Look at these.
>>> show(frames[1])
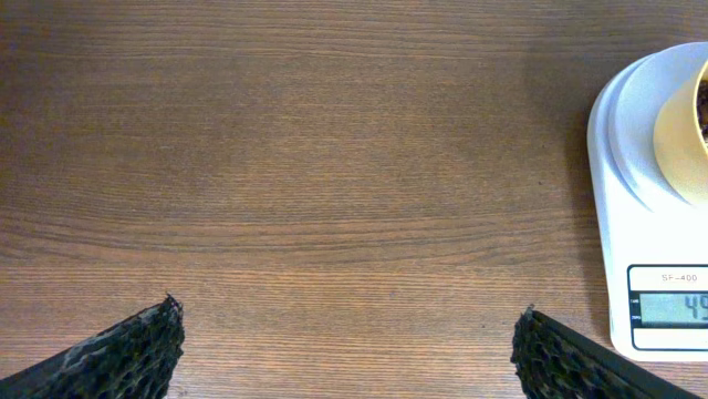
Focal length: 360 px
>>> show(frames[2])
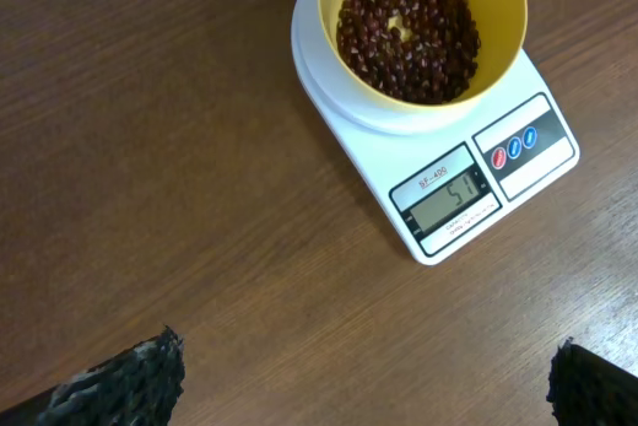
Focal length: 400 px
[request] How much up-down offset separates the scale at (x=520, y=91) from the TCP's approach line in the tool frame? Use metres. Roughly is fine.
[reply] 0.03 up
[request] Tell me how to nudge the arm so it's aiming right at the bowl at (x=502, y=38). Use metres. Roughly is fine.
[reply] 0.08 right and 0.07 up
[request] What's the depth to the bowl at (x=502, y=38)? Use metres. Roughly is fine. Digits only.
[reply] 0.25
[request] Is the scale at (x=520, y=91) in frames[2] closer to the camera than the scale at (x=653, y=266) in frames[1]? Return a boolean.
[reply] false
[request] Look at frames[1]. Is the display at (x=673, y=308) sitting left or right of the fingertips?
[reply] right
